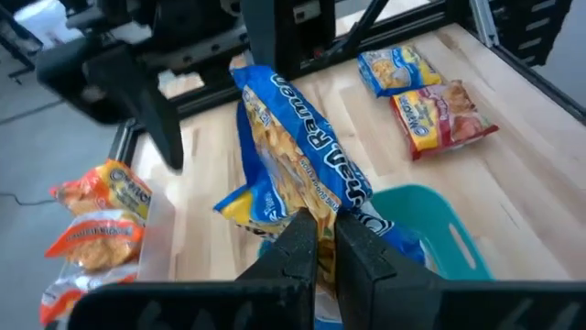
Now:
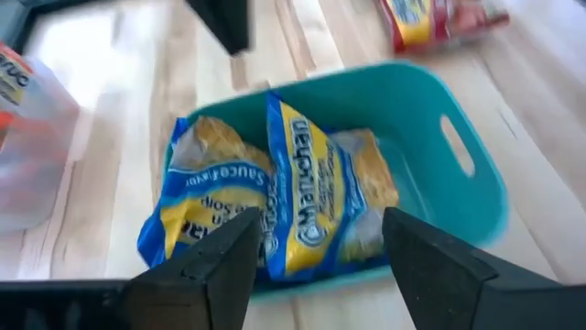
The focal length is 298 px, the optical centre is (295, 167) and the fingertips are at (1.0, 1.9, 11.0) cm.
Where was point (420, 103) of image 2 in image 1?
[434, 212]
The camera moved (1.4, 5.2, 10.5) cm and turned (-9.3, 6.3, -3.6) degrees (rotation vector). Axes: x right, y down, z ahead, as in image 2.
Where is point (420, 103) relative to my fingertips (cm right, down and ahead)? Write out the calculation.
In image 1: (434, 212)
Lens distortion: small
With the camera's turn undone = (434, 212) rotated by (9.3, -6.3, 3.6) degrees = (393, 170)
Parallax in y = 170 - 103 = 67 px
Pixels from centre = 170 - 167 = 3 px
Depth = (focal length * move down - pixels from centre * move ahead) / parallax = (298 * 5.2 - 3 * 10.5) / 67 = (1549.6 - 31.5) / 67 = 1518.1 / 67 = 22.7 cm
Right of the camera = (x - centre x) * depth / focal length = (420 - 295) * 22.7 / 298 = 9.5 cm
Down from the camera = (y - centre y) * depth / focal length = (103 - 167) * 22.7 / 298 = -4.9 cm
Offset = (right, down, depth) - fingertips = (9.5, -4.9, 22.7) - (1.0, 1.9, 11.0) = (8.5, -6.8, 11.7) cm
Between the fingers? no
